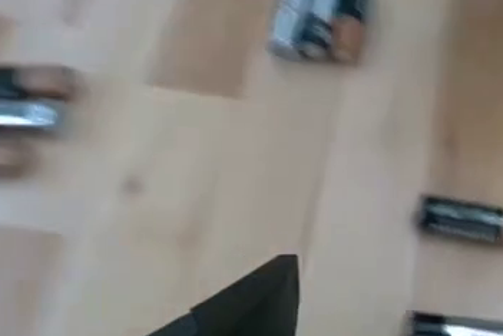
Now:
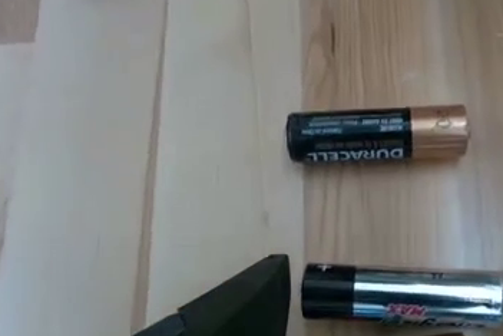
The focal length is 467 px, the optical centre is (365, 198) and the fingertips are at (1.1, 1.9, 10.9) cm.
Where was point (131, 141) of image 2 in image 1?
[301, 186]
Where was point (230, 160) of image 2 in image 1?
[369, 215]
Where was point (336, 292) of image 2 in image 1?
[437, 326]
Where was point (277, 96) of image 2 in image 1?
[408, 178]
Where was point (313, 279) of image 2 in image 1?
[420, 319]
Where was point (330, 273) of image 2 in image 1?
[432, 317]
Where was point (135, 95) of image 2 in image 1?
[309, 154]
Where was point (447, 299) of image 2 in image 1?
out of view
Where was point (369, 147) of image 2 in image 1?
[471, 228]
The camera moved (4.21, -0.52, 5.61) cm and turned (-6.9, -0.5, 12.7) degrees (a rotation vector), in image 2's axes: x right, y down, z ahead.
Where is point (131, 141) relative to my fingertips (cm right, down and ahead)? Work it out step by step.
Same point in image 1: (301, 186)
Lens distortion: small
With the camera's turn undone = (301, 186) rotated by (6.9, 0.5, -12.7) degrees = (297, 144)
Parallax in x = 297 - 131 = 166 px
Pixels from centre = 297 - 365 = -68 px
Depth = (focal length × move right - pixels from centre × move ahead) / parallax = (467 × 4.21 - (-68) × 5.61) / 166 = (1966.07 - (-381.48)) / 166 = 2347.55 / 166 = 14.1 cm
Right of the camera = (x - centre x) × depth / focal length = (131 - 365) × 14.1 / 467 = -7.1 cm
Down from the camera = (y - centre y) × depth / focal length = (141 - 198) × 14.1 / 467 = -1.7 cm
From the fingertips = (right, down, depth) - fingertips = (-7.1, -1.7, 14.1) - (1.1, 1.9, 10.9) = (-8.2, -3.6, 3.2) cm
Between the fingers? no
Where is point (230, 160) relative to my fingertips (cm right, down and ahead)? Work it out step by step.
Same point in image 1: (369, 215)
Lens distortion: small
With the camera's turn undone = (369, 215) rotated by (6.9, 0.5, -12.7) degrees = (370, 157)
Parallax in x = 370 - 230 = 140 px
Pixels from centre = 370 - 365 = 5 px
Depth = (focal length × move right - pixels from centre × move ahead) / parallax = (467 × 4.21 - 5 × 5.61) / 140 = (1966.07 - 28.05) / 140 = 1938.02 / 140 = 13.8 cm
Right of the camera = (x - centre x) × depth / focal length = (230 - 365) × 13.8 / 467 = -4.0 cm
Down from the camera = (y - centre y) × depth / focal length = (160 - 198) × 13.8 / 467 = -1.1 cm
From the fingertips = (right, down, depth) - fingertips = (-4.0, -1.1, 13.8) - (1.1, 1.9, 10.9) = (-5.1, -3.0, 2.9) cm
Between the fingers? no
